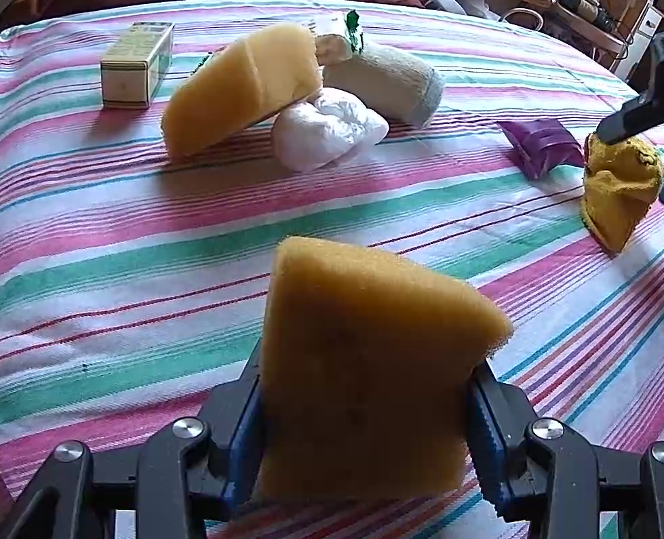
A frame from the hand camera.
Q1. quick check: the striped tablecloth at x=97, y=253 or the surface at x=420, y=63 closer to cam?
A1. the striped tablecloth at x=97, y=253

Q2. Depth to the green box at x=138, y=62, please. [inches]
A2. 7.6 inches

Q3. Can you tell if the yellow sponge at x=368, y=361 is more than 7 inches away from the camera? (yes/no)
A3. no

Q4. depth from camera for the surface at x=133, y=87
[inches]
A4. 8.0 inches

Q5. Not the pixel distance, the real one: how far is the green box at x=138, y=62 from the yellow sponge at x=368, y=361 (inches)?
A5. 8.0 inches

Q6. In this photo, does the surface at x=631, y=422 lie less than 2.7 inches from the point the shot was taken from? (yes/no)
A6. no

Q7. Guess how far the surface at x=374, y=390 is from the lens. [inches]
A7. 3.7 inches

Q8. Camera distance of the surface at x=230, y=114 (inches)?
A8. 6.5 inches

